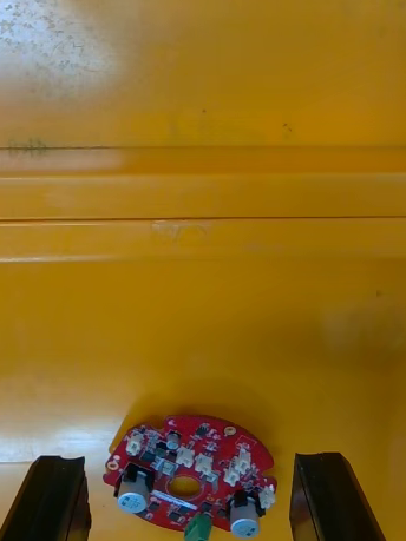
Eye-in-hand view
Between the spot at pixel column 223, row 19 and the spot at pixel column 207, row 290, the greater distance from the camera belongs to the spot at pixel column 207, row 290.
In the real scene, the spot at pixel column 223, row 19 and the spot at pixel column 0, row 343 are separated by 0.189m, point to point.
Looking through the camera, the spot at pixel column 99, row 64 is about 0.197m away.
Relative to the camera, the spot at pixel column 119, row 381 sits at a depth of 0.248m.
Of the spot at pixel column 344, row 236 and the spot at pixel column 0, row 343, the shallower in depth is the spot at pixel column 344, row 236.
The spot at pixel column 34, row 323 lies at roughly 0.234m from the camera.
distance from the spot at pixel column 99, row 64 to the spot at pixel column 34, row 323 is roughly 0.129m
